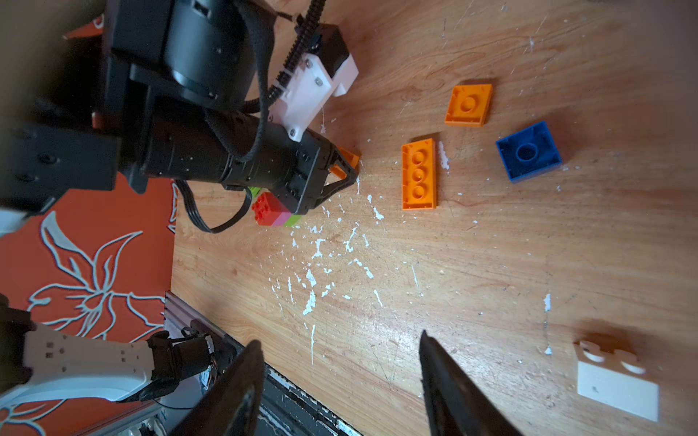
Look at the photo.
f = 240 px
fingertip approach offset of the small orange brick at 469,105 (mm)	176
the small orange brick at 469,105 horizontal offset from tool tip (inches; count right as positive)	4.5
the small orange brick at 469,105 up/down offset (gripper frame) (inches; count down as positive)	-2.8
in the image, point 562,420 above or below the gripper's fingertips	below
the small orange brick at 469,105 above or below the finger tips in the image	above
